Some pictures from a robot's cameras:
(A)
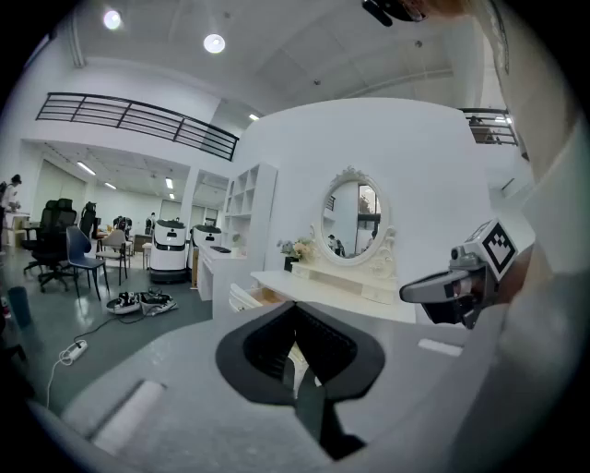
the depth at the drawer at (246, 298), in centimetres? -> About 62.4 cm
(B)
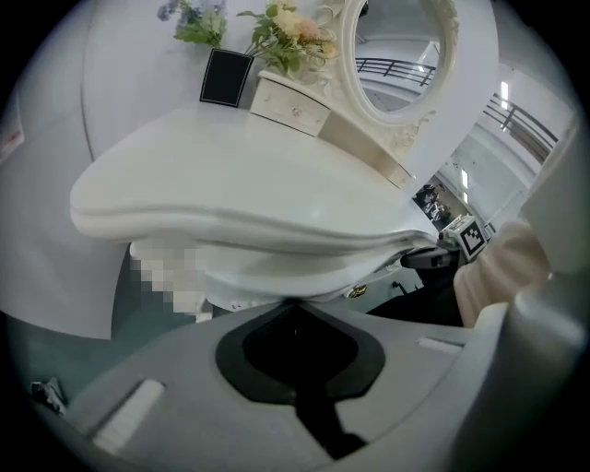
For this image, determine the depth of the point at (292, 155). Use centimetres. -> About 16.5 cm
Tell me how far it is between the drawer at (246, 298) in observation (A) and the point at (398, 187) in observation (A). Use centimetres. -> About 107.5 cm
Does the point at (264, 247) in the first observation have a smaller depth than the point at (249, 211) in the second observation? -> Nope
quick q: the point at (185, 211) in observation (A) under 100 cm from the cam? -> Nope
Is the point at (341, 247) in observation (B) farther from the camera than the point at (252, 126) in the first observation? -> Nope
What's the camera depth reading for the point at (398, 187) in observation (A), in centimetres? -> About 73.2 cm
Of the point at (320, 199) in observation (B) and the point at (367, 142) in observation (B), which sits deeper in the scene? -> The point at (367, 142) in observation (B)
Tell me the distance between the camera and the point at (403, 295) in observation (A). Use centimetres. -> About 19.2 cm
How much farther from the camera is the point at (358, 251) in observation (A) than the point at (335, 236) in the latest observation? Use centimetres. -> 81.0 cm
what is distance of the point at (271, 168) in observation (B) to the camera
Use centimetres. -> About 12.0 cm
